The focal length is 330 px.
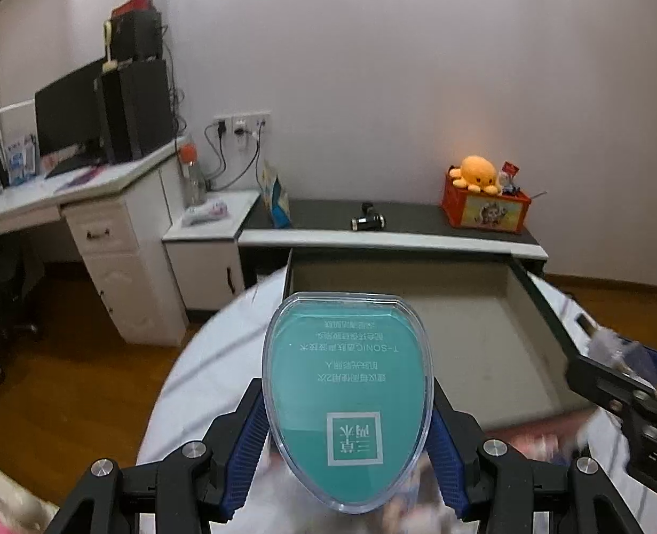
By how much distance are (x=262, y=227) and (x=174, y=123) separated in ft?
2.047

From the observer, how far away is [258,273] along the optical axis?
1218 millimetres

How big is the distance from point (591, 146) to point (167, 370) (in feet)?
7.065

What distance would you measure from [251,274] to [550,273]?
5.179 feet

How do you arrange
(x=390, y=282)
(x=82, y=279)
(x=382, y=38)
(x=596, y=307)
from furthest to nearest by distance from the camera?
(x=82, y=279)
(x=596, y=307)
(x=382, y=38)
(x=390, y=282)

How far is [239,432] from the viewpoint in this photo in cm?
8.0

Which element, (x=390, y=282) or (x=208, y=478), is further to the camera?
(x=390, y=282)

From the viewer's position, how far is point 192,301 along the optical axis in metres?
1.297

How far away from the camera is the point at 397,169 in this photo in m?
1.334

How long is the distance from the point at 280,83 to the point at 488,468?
4.477 feet

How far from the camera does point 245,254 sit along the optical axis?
46.13 inches

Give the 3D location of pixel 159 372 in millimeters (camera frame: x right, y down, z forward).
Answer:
(-674, 401, 1130)

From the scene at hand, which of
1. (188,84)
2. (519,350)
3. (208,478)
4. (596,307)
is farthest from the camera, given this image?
(596,307)

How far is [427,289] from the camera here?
403 mm

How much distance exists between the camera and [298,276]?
1.277ft

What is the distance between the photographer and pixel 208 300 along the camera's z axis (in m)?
1.292

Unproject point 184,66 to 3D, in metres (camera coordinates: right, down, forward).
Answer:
(-0.600, -0.853, 1.100)

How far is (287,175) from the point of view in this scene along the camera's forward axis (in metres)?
1.374

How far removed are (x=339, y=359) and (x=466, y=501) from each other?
0.055 meters

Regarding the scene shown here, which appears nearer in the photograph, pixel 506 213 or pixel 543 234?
pixel 506 213

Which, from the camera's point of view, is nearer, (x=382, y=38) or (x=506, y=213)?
(x=382, y=38)

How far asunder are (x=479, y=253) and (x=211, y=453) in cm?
39.3

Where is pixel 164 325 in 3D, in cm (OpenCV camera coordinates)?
(-65.2, 21.7, 117.7)
